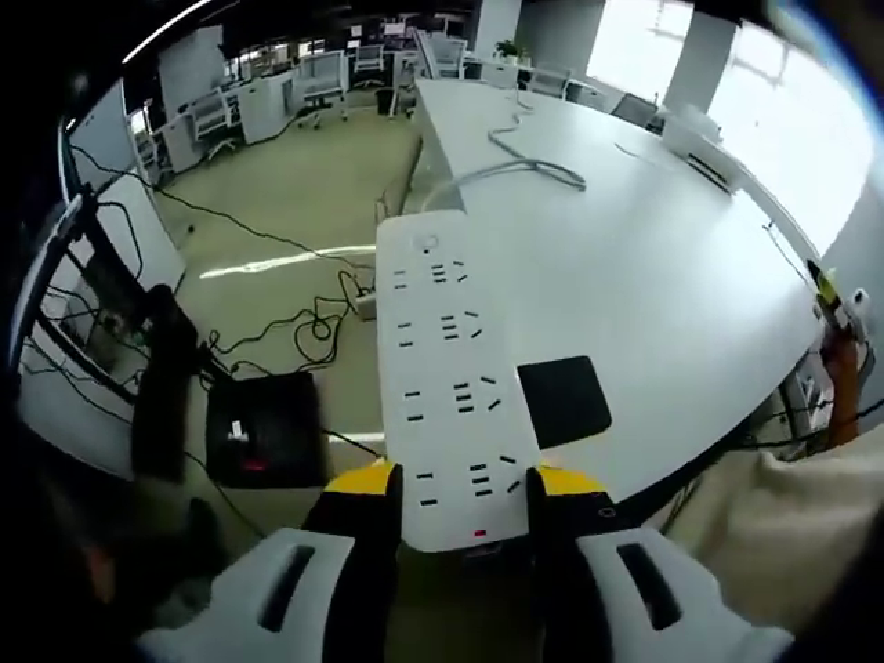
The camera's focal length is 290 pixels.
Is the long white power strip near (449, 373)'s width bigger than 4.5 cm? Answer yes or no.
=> yes
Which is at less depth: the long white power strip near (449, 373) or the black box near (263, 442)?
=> the long white power strip
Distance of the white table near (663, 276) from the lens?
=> 24.4 cm
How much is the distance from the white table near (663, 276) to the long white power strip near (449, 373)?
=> 25.1 cm
